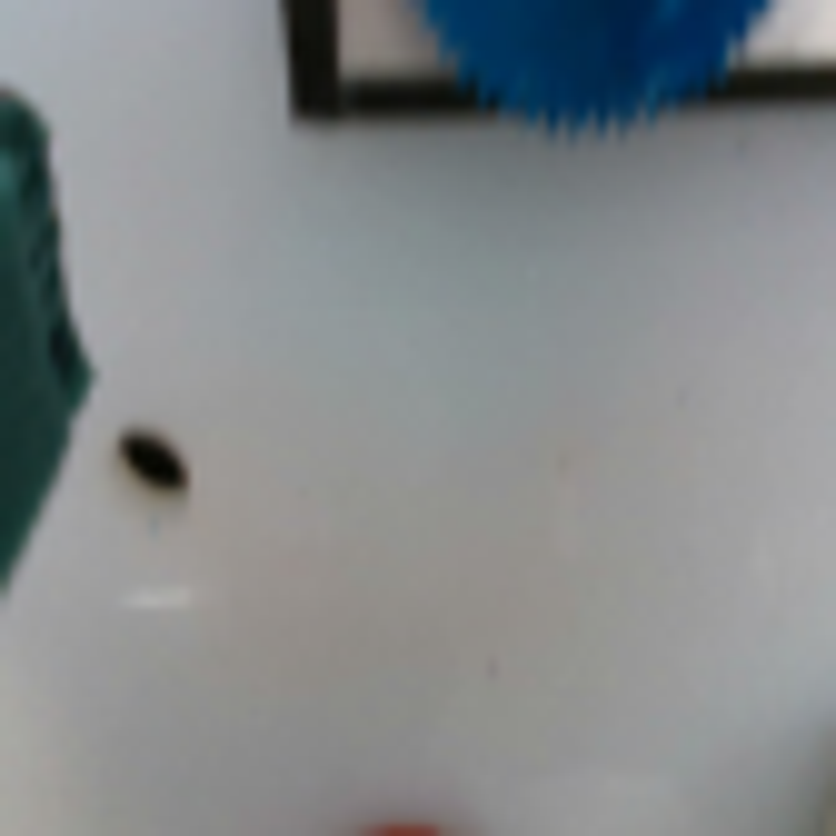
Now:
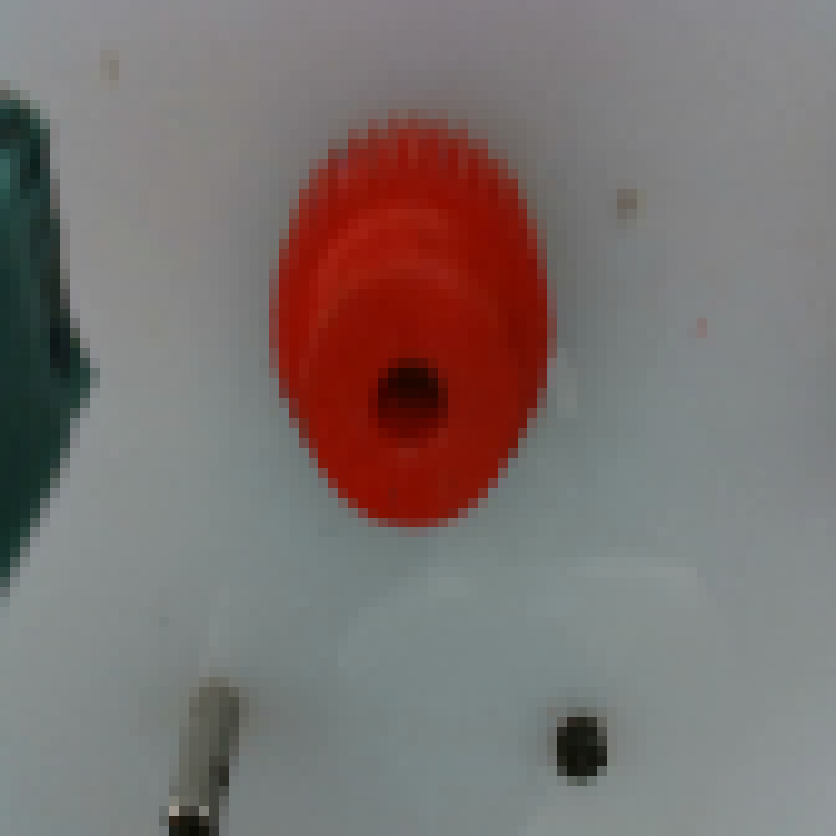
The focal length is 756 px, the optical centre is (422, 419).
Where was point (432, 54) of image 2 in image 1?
out of view
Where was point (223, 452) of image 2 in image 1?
[360, 304]
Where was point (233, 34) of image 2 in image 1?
out of view
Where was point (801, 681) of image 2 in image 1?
out of view
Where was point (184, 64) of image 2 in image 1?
out of view
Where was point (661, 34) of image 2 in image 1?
out of view
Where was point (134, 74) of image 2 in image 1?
out of view
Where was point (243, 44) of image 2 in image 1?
out of view
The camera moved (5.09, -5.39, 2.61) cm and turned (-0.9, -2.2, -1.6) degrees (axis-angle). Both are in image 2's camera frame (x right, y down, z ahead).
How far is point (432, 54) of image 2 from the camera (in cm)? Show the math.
Match in image 1: out of view, so can't triangulate
Estimated depth ≈ 18.8 cm
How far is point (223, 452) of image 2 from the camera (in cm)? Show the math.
Match in image 1: (360, 304)
Lens distortion: small
With the camera's turn undone = (360, 304) rotated by (0.9, 2.2, 1.6) degrees = (392, 291)
Parallax in x = 392 - 223 = 169 px
Pixels from centre = 392 - 422 = -30 px
Depth = (focal length × move right - pixels from centre × move ahead) / parallax = (756 × 5.09 - (-30) × 2.61) / 169 = (3848.04 - (-78.3)) / 169 = 3926.34 / 169 = 23.2 cm
